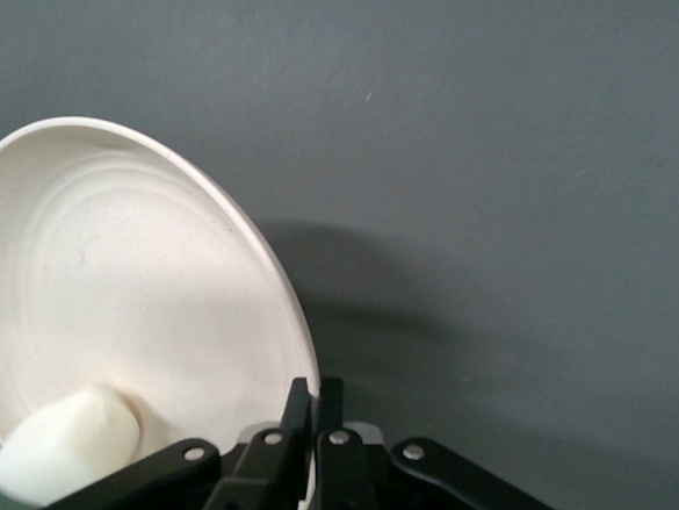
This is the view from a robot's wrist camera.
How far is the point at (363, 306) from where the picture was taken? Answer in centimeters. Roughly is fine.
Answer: approximately 25 centimeters
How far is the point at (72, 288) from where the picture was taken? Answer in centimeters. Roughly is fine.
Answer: approximately 20 centimeters
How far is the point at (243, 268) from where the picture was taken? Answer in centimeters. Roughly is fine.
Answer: approximately 17 centimeters
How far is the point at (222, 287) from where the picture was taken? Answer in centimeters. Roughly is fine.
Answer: approximately 18 centimeters
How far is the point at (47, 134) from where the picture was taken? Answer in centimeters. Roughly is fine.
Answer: approximately 16 centimeters
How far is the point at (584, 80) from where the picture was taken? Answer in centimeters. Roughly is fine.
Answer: approximately 20 centimeters
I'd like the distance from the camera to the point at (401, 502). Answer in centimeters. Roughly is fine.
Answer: approximately 11 centimeters
